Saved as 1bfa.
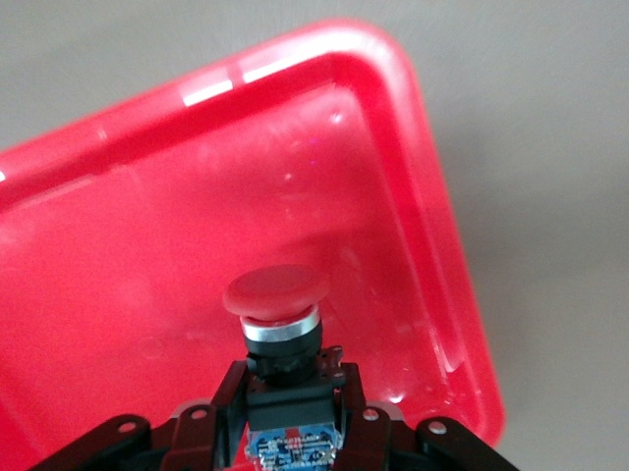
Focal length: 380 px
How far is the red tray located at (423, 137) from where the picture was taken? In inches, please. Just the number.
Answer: 6.9
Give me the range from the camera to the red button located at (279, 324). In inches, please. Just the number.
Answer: 5.6
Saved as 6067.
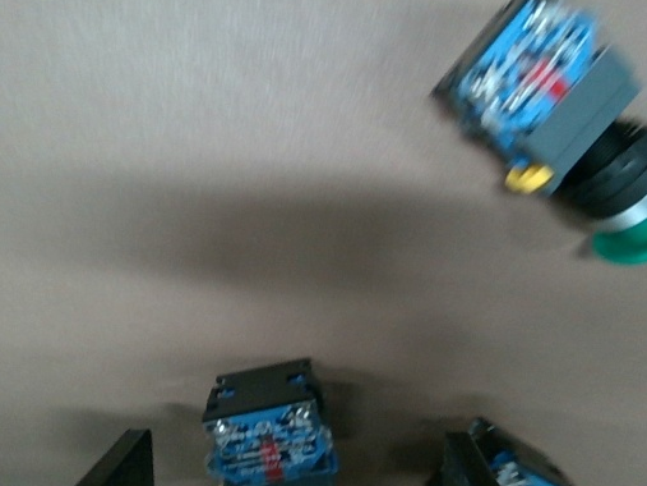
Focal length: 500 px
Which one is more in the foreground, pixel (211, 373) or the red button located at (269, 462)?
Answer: red button located at (269, 462)
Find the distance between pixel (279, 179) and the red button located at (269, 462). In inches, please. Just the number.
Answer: 3.3
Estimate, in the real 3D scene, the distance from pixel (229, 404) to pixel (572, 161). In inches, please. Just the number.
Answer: 4.7
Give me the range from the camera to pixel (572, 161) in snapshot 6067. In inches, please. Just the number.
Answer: 5.1
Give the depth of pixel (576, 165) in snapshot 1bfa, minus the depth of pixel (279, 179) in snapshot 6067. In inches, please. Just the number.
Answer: 2.2
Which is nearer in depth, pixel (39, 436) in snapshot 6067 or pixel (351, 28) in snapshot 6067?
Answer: pixel (351, 28) in snapshot 6067
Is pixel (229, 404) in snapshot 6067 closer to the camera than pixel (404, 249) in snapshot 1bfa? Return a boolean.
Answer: true
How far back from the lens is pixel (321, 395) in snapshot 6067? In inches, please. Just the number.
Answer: 6.0
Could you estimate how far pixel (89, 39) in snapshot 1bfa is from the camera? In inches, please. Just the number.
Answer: 7.3
